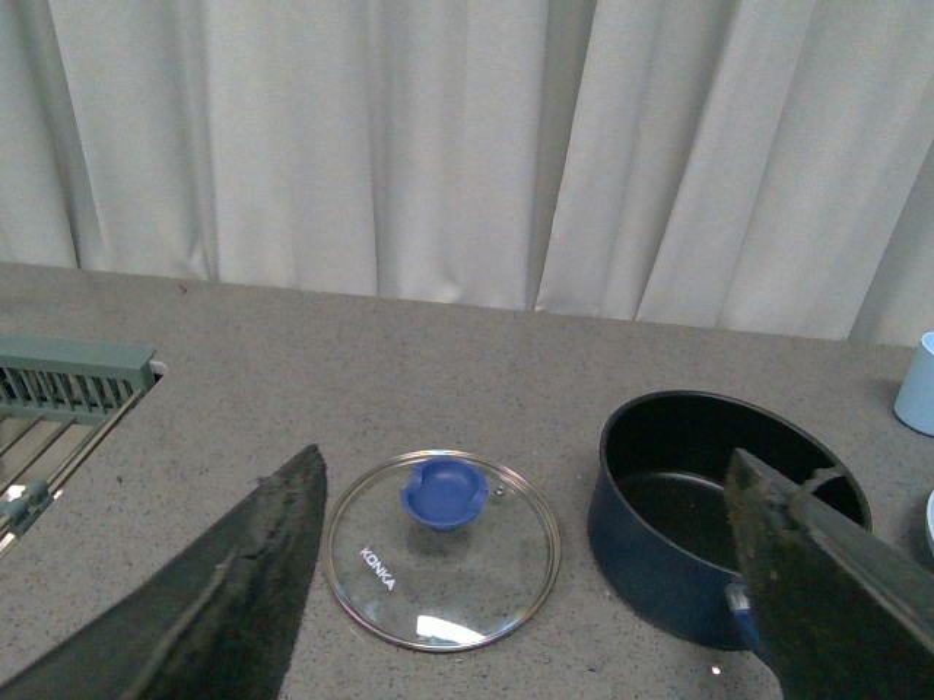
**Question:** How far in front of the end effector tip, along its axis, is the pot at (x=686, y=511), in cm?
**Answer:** Approx. 25.9 cm

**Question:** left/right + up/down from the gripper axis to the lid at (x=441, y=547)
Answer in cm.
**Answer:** 2.8 cm left, 26.1 cm down

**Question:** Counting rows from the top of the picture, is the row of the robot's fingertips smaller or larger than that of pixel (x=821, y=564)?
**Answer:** Smaller

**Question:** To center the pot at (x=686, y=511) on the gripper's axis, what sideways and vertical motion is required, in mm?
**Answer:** 165 mm right, 268 mm down

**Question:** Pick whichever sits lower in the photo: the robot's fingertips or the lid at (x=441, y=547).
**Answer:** The lid at (x=441, y=547)

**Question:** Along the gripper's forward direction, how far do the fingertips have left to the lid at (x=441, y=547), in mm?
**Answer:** Approx. 216 mm

